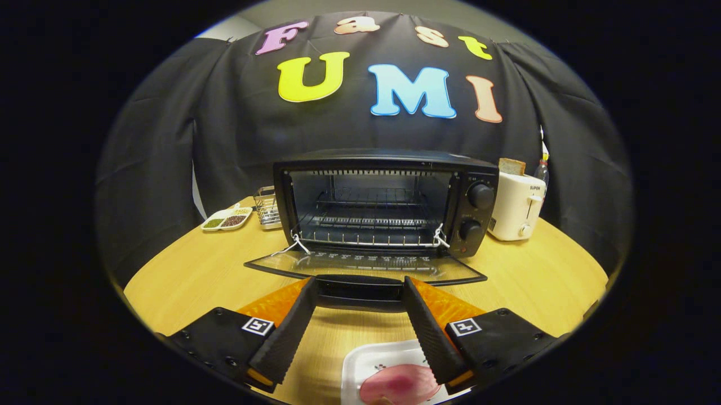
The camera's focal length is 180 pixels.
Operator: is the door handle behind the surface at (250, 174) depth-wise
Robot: No.
